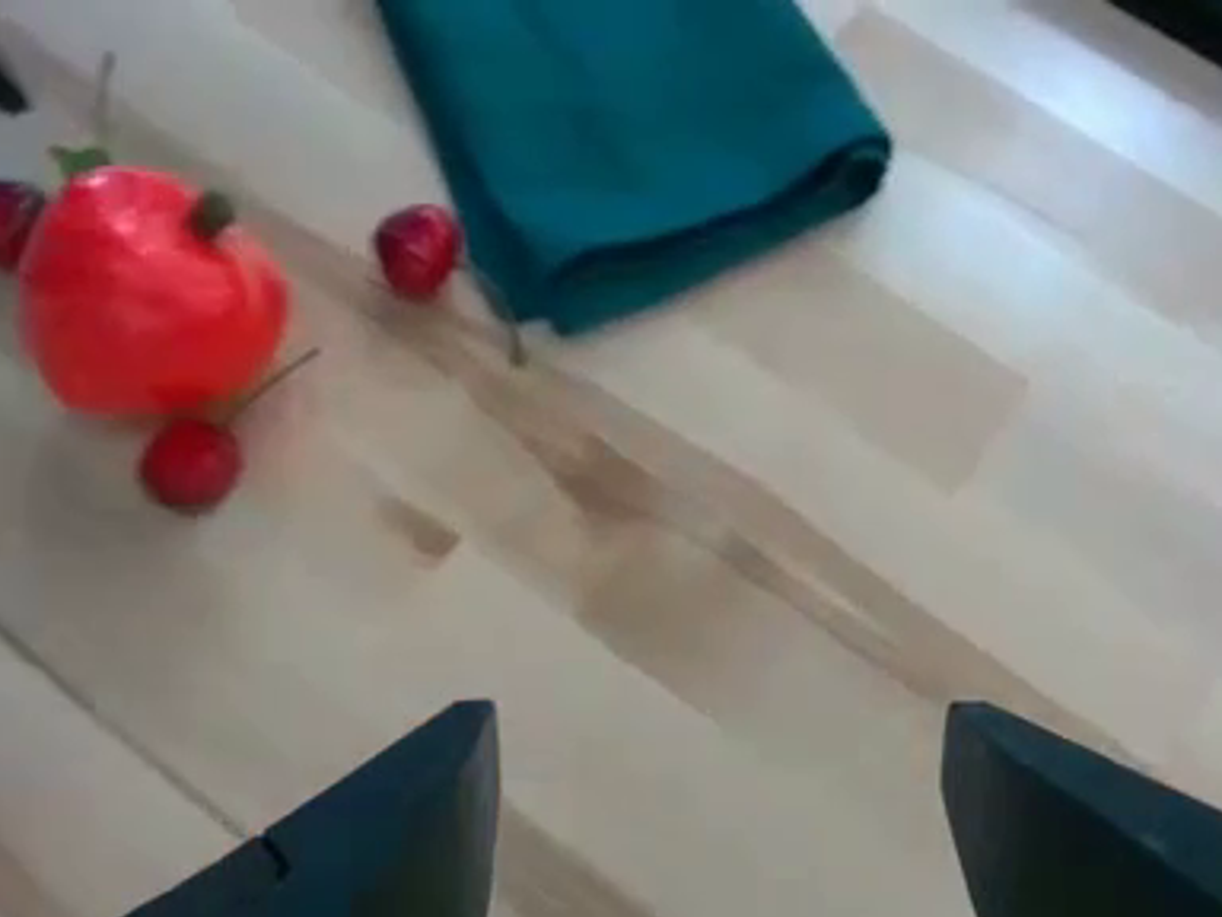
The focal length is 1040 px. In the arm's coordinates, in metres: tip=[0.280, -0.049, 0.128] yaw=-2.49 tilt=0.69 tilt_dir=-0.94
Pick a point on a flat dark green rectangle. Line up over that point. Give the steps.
Flat dark green rectangle: at (609, 125)
Where the gripper would land: (686, 848)
Error right in the image ≈ -0.022 m
Error up in the image ≈ 0.198 m
Image right, in the arm's axes = (cos(yaw), sin(yaw)) = (cos(-2.49), sin(-2.49)) = (-0.795, -0.606)
Image up, in the arm's axes = (-sin(yaw), cos(yaw)) = (0.606, -0.795)
Move = error right × image right + error up × image up = -0.022 × (-0.795, -0.606) + 0.198 × (0.606, -0.795) = (0.137, -0.144) m
New position = tip + move = (0.280, -0.049) + (0.137, -0.144) = (0.417, -0.193) m
Length of the move = √(0.137² + (-0.144)²) = 0.199 m
Already lined up (within 0.02 m)? 0.199 ≥ 0.02, so no
